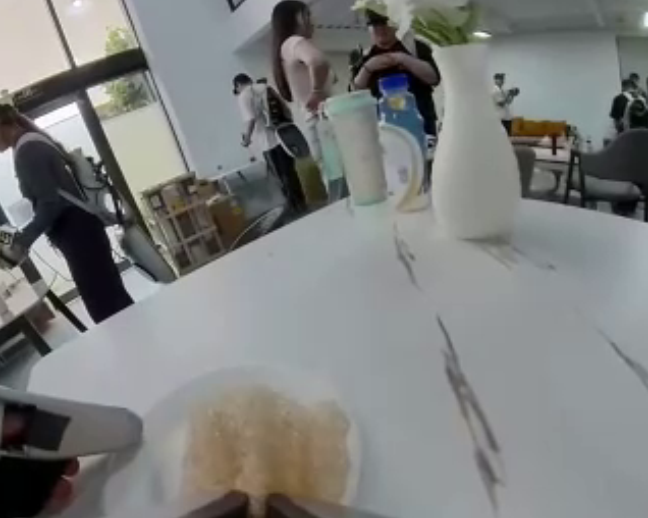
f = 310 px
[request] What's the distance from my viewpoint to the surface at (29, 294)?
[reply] 35.8 inches
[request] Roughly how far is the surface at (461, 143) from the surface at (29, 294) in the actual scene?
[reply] 58.1 inches
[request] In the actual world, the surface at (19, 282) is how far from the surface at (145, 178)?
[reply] 83.1 inches
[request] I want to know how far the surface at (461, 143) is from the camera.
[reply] 13.0 inches
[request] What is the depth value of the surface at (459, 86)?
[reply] 12.3 inches
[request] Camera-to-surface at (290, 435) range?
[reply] 4.2 inches
